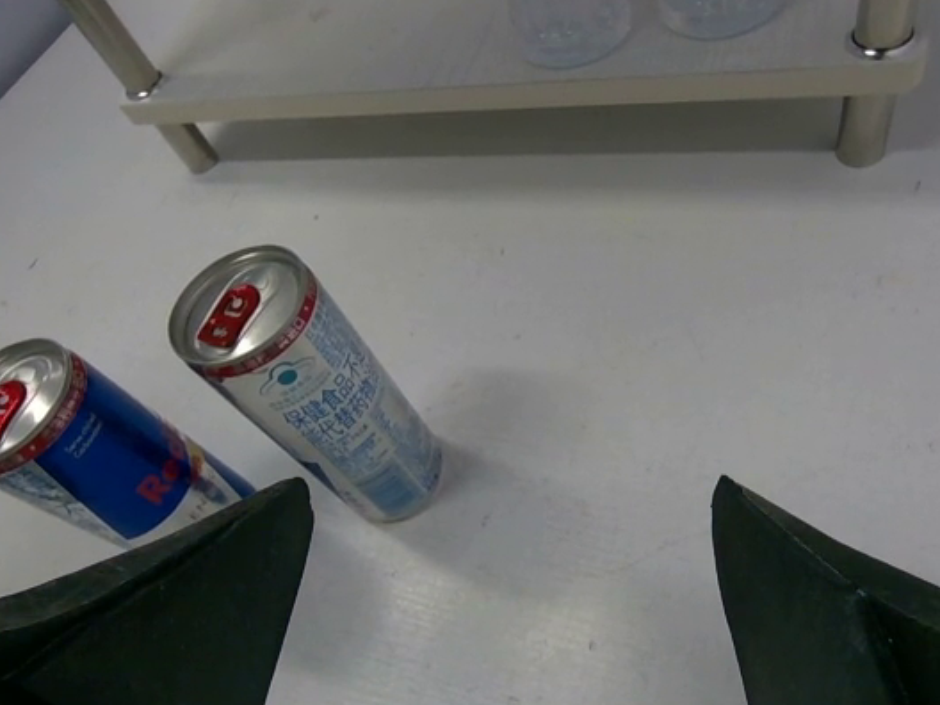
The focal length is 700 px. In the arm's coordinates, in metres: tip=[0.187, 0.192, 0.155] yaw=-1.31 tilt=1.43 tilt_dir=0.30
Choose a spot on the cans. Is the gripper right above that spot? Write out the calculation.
Cans: pixel (73, 444)
Spot straight below the gripper: (625, 657)
Gap right in the picture ≈ -0.165 m
Gap up in the picture ≈ 0.052 m
Picture right, in the arm's axes = (cos(yaw), sin(yaw)) = (cos(-1.31), sin(-1.31)) = (0.258, -0.966)
Picture up, in the arm's axes = (-sin(yaw), cos(yaw)) = (0.966, 0.258)
Move = gap right × picture right + gap up × picture up = -0.165 × (0.258, -0.966) + 0.052 × (0.966, 0.258) = (0.008, 0.173) m
New position = tip + move = (0.187, 0.192) + (0.008, 0.173) = (0.195, 0.365) m
Length of the move = √(0.008² + 0.173²) = 0.173 m
Lined up (within 0.02 m)? 0.173 ≥ 0.02, so no
